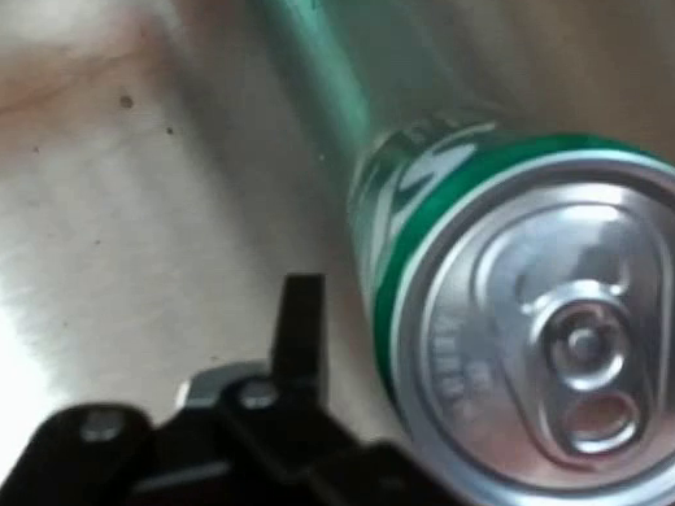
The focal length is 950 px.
**Question:** Is the sink floor seen at 77,277 at a shallower depth than pixel 161,452?
**Answer:** no

**Question:** Which of these two is further from the camera: pixel 127,178, pixel 549,291? Reply in plain English.
**Answer:** Of the pair pixel 127,178 and pixel 549,291, the one farther out is pixel 127,178.

**Question:** For pixel 3,309 and pixel 580,206, which is farther from the camera? Reply in plain English.
**Answer:** Comparing pixel 580,206 and pixel 3,309, the more distant object is pixel 3,309.

**Question:** Please report the distance between the lens and pixel 552,60. Roughly is fine. Reply in plain English.
**Answer:** The z-distance from the camera to pixel 552,60 is 202 mm.

**Question:** In this image, is pixel 114,314 over 120 mm away from the camera?
**Answer:** yes

**Question:** Can you measure the sink floor seen at 77,277 to pixel 552,60? Roughly is fine. Reply in plain English.
**Answer:** The direct distance between the sink floor seen at 77,277 and pixel 552,60 works out to 112 mm.

